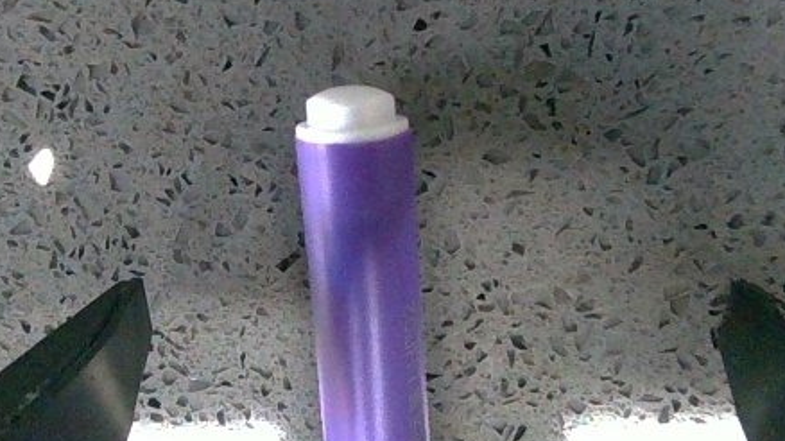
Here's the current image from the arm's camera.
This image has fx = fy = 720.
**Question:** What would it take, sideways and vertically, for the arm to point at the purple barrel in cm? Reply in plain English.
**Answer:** 0.8 cm to the left and 0.2 cm down in the tool frame.

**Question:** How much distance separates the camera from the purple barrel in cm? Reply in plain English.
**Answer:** That's 9.9 cm.

